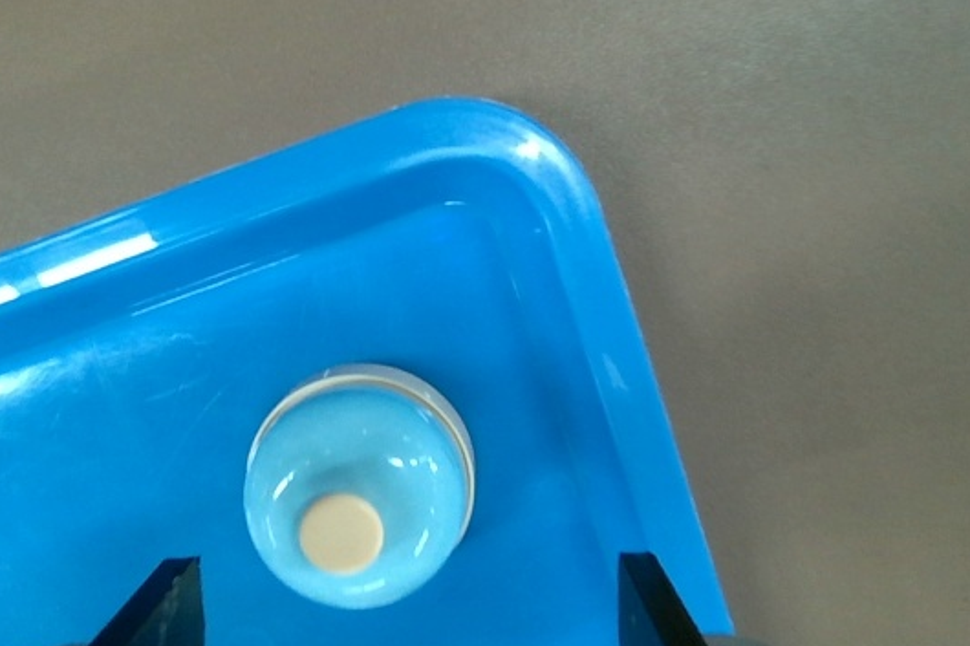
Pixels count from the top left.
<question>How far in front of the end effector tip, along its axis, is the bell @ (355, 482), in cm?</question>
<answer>0.6</answer>
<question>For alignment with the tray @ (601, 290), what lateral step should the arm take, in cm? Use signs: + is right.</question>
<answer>+4.5</answer>
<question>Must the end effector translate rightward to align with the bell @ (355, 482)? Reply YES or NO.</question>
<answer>NO</answer>
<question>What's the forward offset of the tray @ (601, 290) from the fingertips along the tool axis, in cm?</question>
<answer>1.0</answer>
